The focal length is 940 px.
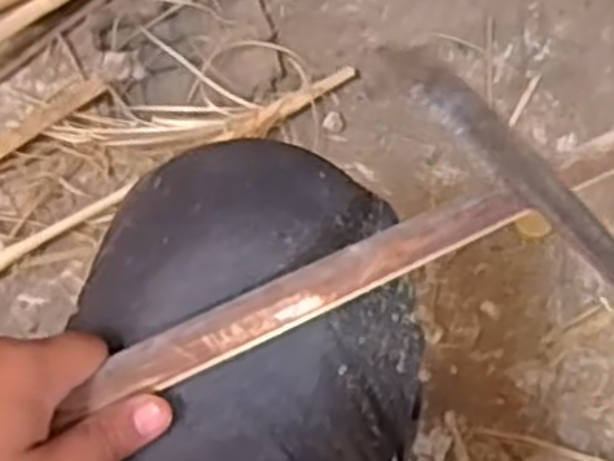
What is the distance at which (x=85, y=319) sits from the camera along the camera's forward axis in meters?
0.46

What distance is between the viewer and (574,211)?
449 millimetres

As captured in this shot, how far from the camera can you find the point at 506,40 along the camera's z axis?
1.03 m

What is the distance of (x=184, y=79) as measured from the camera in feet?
3.32

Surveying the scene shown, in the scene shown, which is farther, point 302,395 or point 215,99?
point 215,99

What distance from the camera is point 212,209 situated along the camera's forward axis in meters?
0.45

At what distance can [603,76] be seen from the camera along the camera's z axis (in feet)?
3.29

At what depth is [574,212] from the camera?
44.8 cm

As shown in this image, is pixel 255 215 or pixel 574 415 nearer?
pixel 255 215

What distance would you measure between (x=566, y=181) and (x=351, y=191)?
0.363 feet

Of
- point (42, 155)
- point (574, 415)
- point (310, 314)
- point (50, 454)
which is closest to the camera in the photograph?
point (50, 454)

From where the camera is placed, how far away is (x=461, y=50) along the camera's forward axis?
1030mm

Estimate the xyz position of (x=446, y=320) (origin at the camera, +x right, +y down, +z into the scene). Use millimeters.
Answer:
(132, 86, 881)

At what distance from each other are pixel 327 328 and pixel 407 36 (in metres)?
0.65

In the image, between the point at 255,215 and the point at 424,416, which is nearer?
the point at 255,215

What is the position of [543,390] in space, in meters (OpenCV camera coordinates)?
(0.216, 0.147, 0.844)

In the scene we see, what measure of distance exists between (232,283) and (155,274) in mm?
36

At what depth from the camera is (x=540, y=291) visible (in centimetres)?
88.7

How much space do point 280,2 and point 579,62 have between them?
13.59 inches

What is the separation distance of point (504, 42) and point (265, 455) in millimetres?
724

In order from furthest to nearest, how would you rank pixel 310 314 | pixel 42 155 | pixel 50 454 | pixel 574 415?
pixel 42 155
pixel 574 415
pixel 310 314
pixel 50 454

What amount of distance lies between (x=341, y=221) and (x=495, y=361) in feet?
1.45

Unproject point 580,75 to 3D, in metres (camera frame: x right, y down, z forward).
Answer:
(0.303, -0.172, 1.004)
